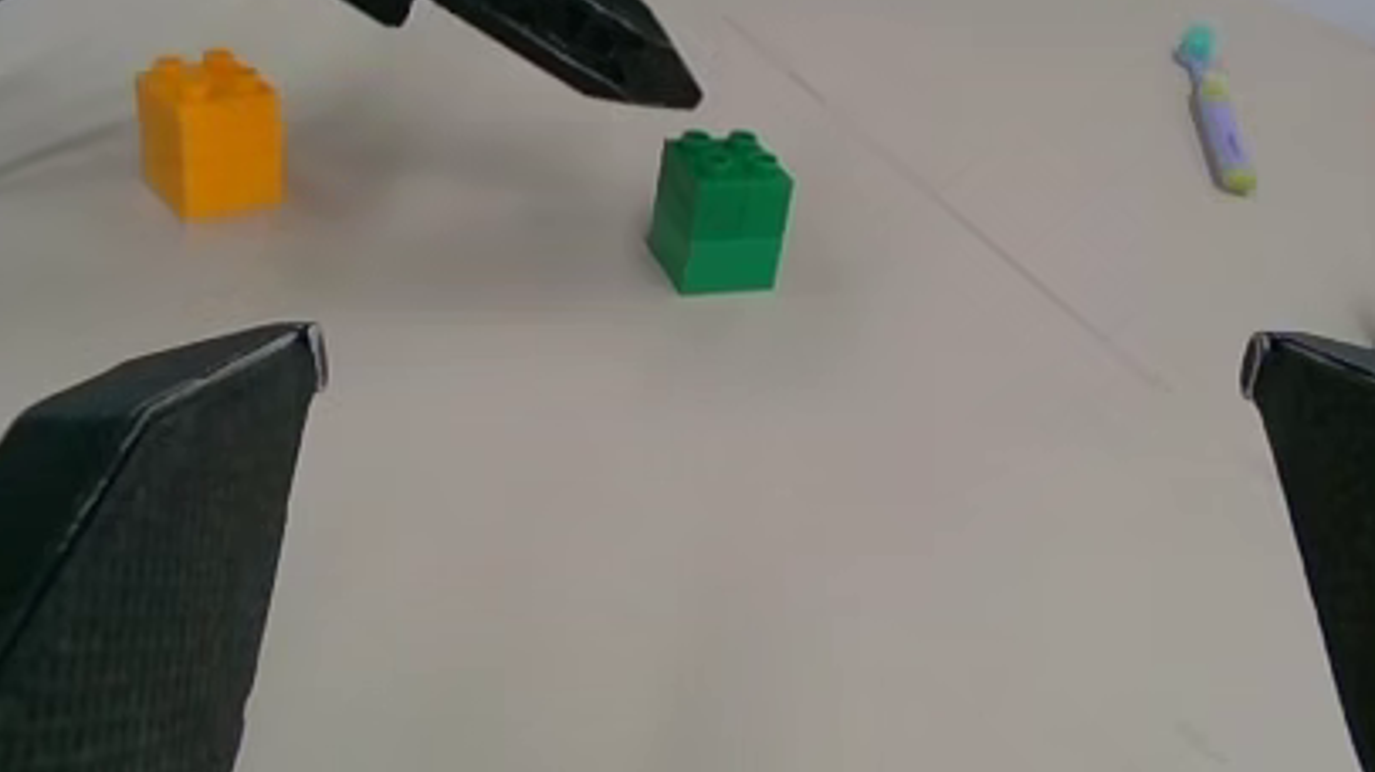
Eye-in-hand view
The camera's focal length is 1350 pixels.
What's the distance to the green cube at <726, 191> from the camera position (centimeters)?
The green cube at <726, 191> sits 37.9 centimeters from the camera.
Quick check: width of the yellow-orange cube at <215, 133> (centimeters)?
The yellow-orange cube at <215, 133> is roughly 3.7 centimeters across.
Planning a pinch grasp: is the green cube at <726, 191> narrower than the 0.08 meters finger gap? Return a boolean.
True
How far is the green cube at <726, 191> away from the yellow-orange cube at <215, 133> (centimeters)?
A string stretched from the green cube at <726, 191> to the yellow-orange cube at <215, 133> would measure 14.2 centimeters.
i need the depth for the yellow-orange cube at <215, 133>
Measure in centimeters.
The yellow-orange cube at <215, 133> has a depth from the camera of 36.8 centimeters.
